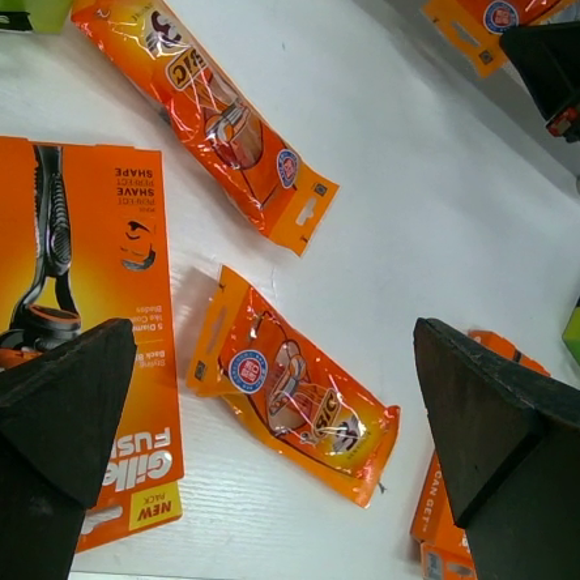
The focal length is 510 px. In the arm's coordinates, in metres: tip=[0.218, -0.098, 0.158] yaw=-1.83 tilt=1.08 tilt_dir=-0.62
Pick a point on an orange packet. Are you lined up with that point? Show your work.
Orange packet: at (268, 180)
Where the gripper would land if lowered vertically: (124, 324)
Error right in the picture ≈ 0.076 m
Error up in the picture ≈ 0.085 m
Picture right, in the arm's axes = (cos(yaw), sin(yaw)) = (cos(-1.83), sin(-1.83)) = (-0.256, -0.967)
Picture up, in the arm's axes = (-sin(yaw), cos(yaw)) = (0.967, -0.256)
Move = error right × picture right + error up × picture up = 0.076 × (-0.256, -0.967) + 0.085 × (0.967, -0.256) = (0.063, -0.095) m
New position = tip + move = (0.218, -0.098) + (0.063, -0.095) = (0.281, -0.193) m
Length of the move = √(0.063² + (-0.095)²) = 0.114 m
Lined up (within 0.02 m)? 0.114 ≥ 0.02, so no
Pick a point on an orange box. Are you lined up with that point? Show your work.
Orange box: at (90, 201)
Where the gripper would land if lowered vertically: (124, 324)
Error right in the picture ≈ -0.025 m
Error up in the picture ≈ 0.061 m
Picture right, in the arm's axes = (cos(yaw), sin(yaw)) = (cos(-1.83), sin(-1.83)) = (-0.256, -0.967)
Picture up, in the arm's axes = (-sin(yaw), cos(yaw)) = (0.967, -0.256)
Move = error right × picture right + error up × picture up = -0.025 × (-0.256, -0.967) + 0.061 × (0.967, -0.256) = (0.065, 0.009) m
New position = tip + move = (0.218, -0.098) + (0.065, 0.009) = (0.283, -0.089) m
Length of the move = √(0.065² + 0.009²) = 0.066 m
Lined up (within 0.02 m)? 0.066 ≥ 0.02, so no
